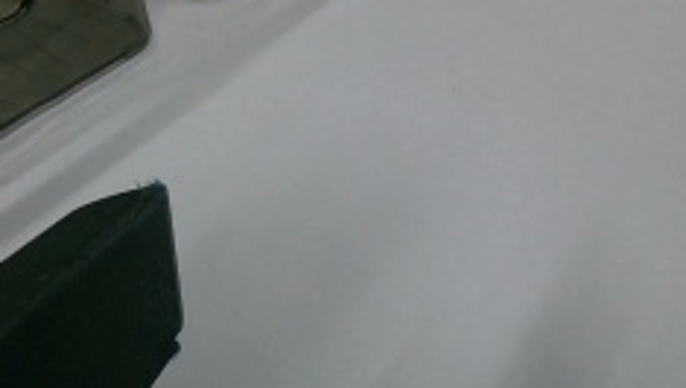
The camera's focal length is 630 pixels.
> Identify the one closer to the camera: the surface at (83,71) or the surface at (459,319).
the surface at (459,319)
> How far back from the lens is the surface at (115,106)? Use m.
0.200 meters
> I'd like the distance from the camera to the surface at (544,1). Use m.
0.237 meters
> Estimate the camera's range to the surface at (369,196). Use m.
0.180 meters
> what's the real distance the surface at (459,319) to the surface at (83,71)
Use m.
0.134 meters
